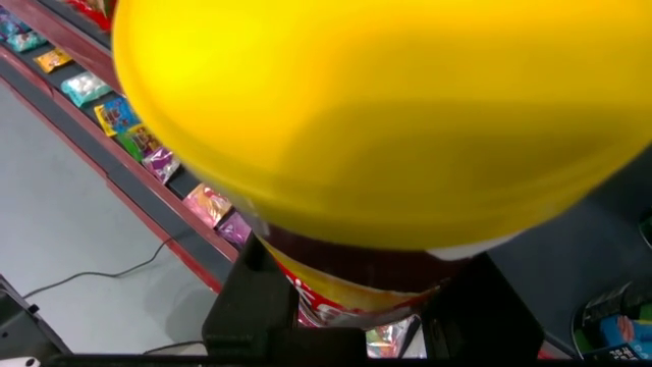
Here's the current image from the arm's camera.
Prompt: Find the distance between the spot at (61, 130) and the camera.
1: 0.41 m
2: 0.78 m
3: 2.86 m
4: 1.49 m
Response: 4

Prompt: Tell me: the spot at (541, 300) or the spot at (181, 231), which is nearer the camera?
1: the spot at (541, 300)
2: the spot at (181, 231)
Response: 1

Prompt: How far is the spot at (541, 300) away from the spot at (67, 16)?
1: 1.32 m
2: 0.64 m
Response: 2

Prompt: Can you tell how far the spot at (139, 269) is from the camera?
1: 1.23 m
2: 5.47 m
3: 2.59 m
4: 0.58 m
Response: 1

